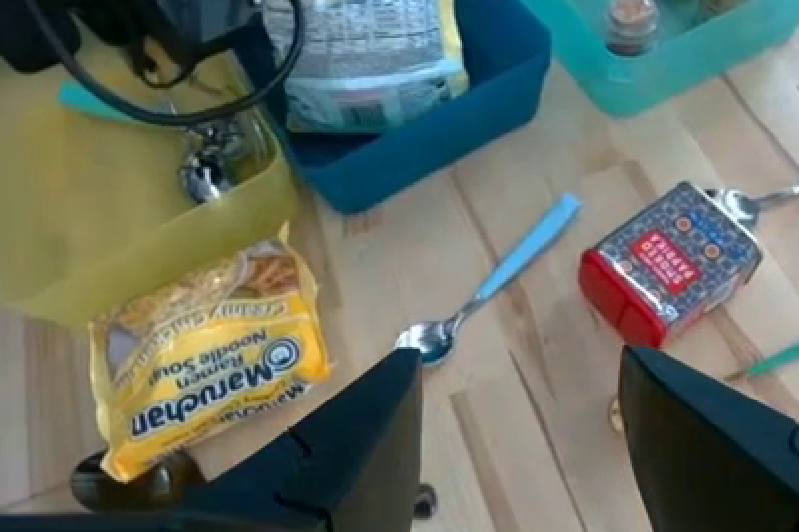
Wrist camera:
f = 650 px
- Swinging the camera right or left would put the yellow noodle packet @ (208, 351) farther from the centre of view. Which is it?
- right
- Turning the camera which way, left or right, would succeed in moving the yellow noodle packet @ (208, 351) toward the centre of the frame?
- left
